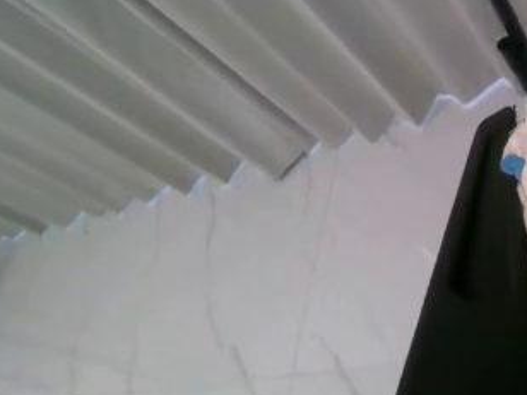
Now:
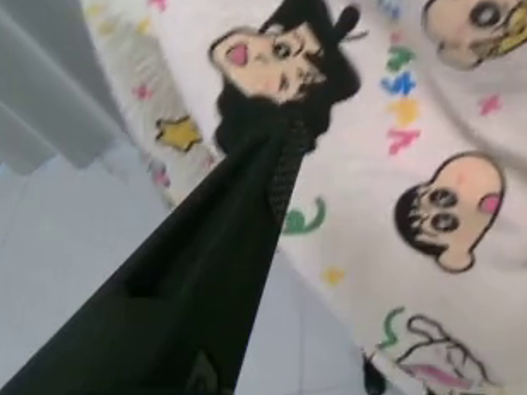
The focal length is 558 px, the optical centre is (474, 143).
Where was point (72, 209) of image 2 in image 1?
[370, 176]
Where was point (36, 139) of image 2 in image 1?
[340, 120]
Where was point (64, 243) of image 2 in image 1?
[368, 205]
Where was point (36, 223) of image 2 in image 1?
[347, 188]
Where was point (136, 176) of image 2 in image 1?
[415, 147]
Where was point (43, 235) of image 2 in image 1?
[352, 198]
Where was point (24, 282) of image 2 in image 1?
[344, 236]
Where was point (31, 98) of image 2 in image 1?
[335, 86]
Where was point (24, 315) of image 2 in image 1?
[348, 262]
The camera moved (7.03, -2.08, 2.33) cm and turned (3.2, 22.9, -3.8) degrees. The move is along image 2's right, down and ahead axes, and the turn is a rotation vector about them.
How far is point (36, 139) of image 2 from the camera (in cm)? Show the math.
Match in image 1: (340, 120)
Lens distortion: too large to triangulate
Depth by eye ≈ 148.6 cm
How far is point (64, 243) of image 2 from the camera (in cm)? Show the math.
Match in image 1: (368, 205)
Lens distortion: too large to triangulate
Depth by eye ≈ 140.4 cm
